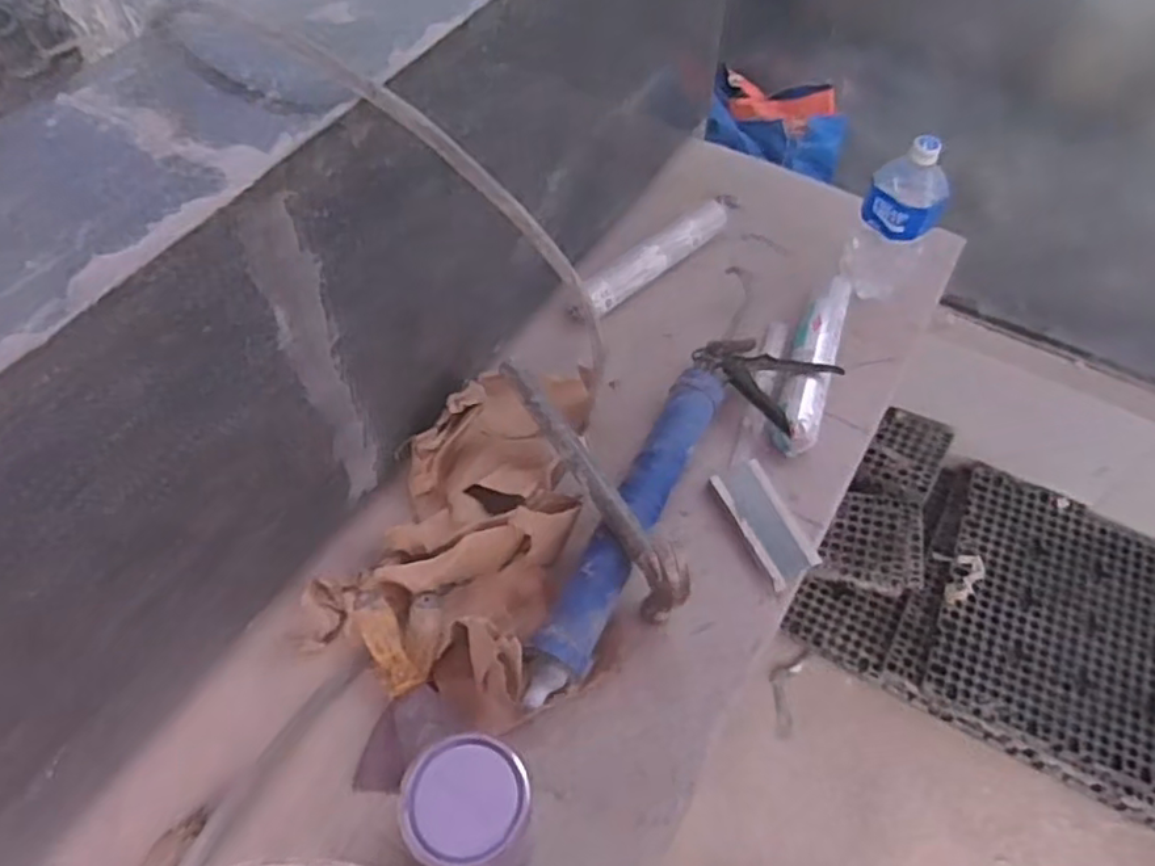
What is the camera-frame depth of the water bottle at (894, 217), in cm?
98.8
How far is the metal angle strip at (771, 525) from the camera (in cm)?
87.3
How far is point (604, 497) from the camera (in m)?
0.825
